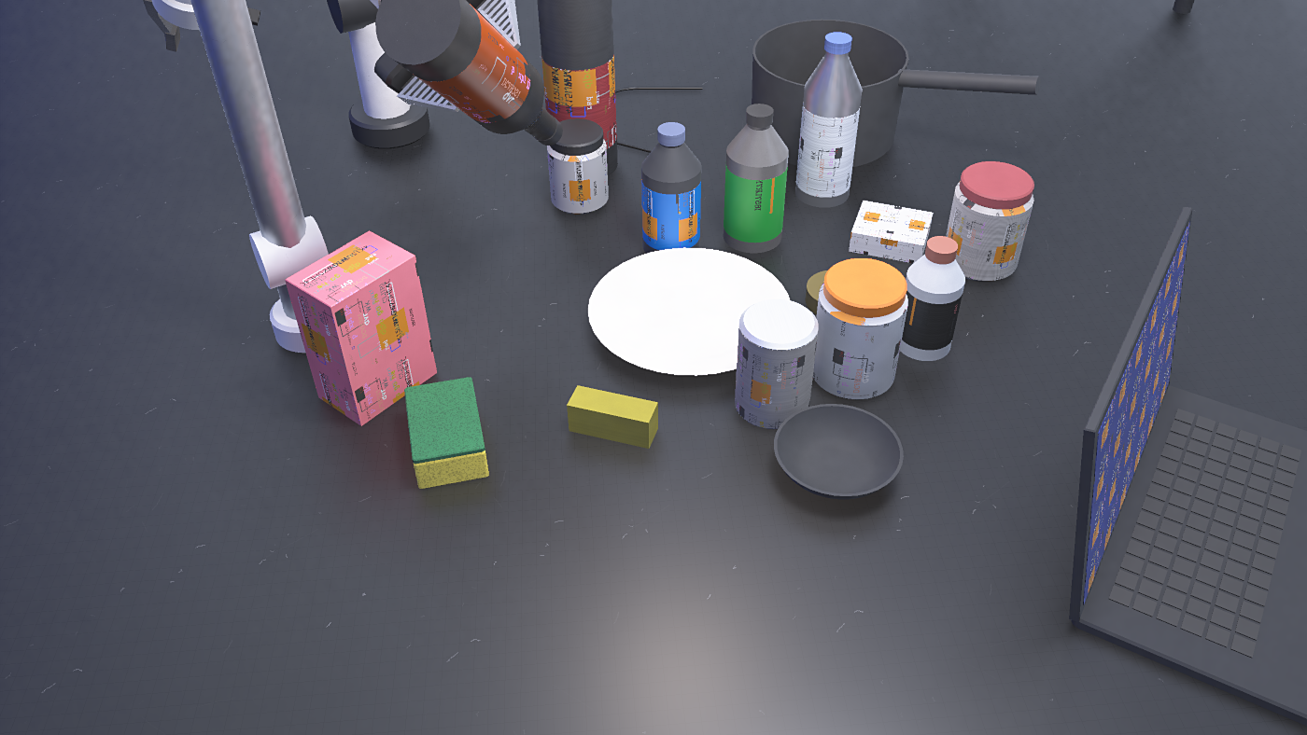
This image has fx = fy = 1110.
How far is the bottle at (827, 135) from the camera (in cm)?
134.6
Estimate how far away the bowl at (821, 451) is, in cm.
102.3
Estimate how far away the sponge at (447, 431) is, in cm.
101.6
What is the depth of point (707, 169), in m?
1.445
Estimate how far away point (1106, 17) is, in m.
1.775
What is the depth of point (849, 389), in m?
1.101
